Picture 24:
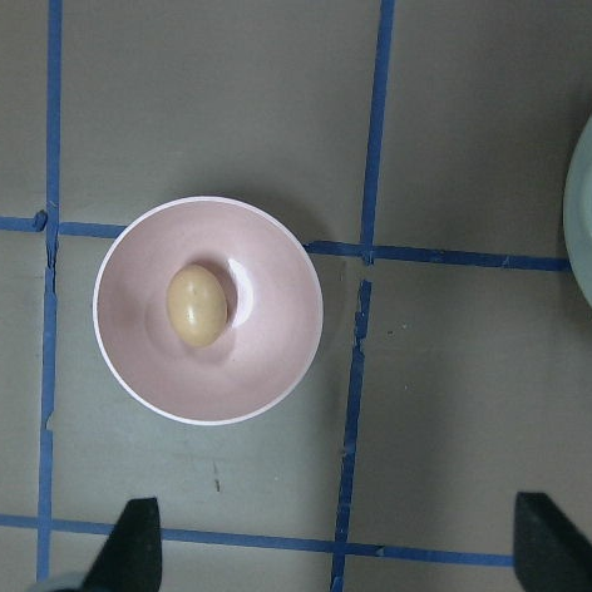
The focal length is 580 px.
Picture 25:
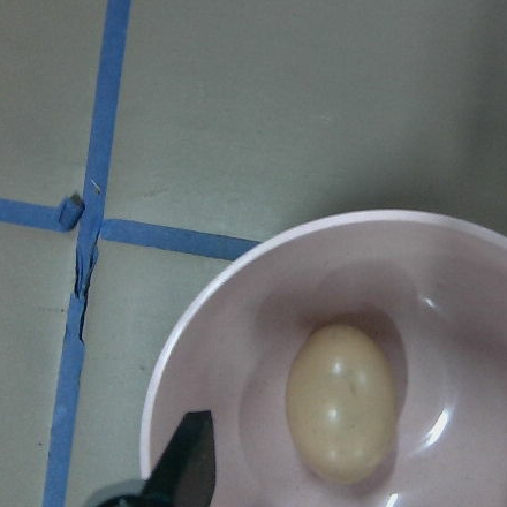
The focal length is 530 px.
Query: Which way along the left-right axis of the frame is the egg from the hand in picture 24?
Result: left
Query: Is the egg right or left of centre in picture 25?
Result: right
